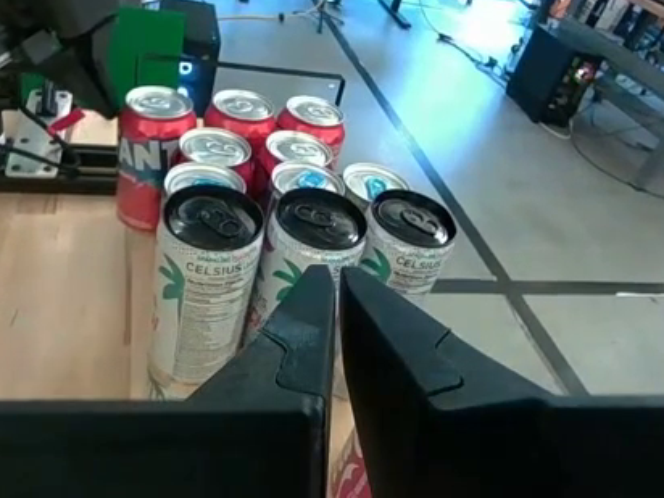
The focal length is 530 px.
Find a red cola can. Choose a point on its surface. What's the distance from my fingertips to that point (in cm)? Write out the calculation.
Where the fingertips would meet: pixel (347, 291), depth ≈ 10.9 cm
Red cola can: pixel (240, 112), depth ≈ 45.0 cm
Ahead = object depth - fingertip depth = 45.0 - 10.9 = 34.1 cm
Right of the fingertips ≈ -5.8 cm
Down from the fingertips ≈ -9.6 cm
Distance = √(ahead² + right² + down²) = √(34.1² + (-5.8)² + (-9.6)²) = 35.9 cm
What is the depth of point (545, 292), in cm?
195.1
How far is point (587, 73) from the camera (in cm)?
307.8
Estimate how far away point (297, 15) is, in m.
4.04
